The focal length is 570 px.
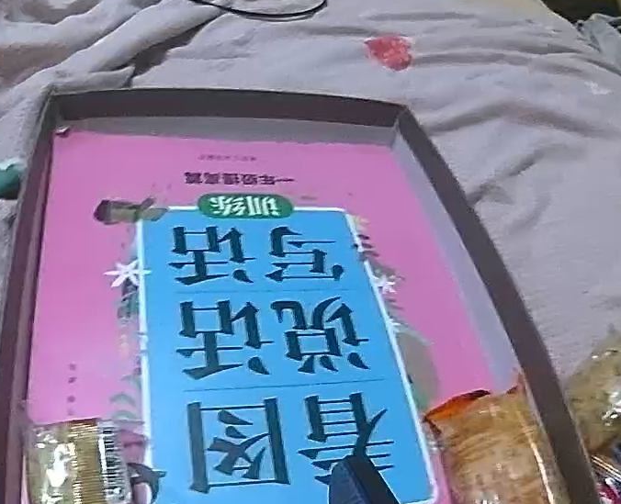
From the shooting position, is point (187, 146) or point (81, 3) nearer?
point (187, 146)

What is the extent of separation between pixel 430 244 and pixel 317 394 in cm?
12.3

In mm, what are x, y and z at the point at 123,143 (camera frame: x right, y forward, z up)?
(-105, 311, 64)

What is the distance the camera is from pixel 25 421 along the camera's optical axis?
18.8 centimetres

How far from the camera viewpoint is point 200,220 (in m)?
0.289

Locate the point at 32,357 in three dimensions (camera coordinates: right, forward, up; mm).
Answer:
(-114, 211, -43)

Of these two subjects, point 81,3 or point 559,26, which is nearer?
point 81,3

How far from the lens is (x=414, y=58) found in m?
0.502

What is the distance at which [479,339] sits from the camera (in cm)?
27.7

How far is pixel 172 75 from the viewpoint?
39.7 cm

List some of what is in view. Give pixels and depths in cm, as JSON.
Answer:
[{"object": "shallow cardboard tray", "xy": [447, 198], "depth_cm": 32.3}, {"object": "long orange packet", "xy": [512, 493], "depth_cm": 19.4}, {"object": "pink book", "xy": [89, 253], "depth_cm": 25.5}, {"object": "small yellow wrapped cake", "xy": [77, 470], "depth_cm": 15.9}]

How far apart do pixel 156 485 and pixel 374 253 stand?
16.5 centimetres

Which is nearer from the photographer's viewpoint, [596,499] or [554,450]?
[596,499]

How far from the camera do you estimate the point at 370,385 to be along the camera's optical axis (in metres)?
0.243

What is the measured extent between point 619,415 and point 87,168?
296 millimetres

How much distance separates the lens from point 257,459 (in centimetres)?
20.7

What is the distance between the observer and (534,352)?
251mm

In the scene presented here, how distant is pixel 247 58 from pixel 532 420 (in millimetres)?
347
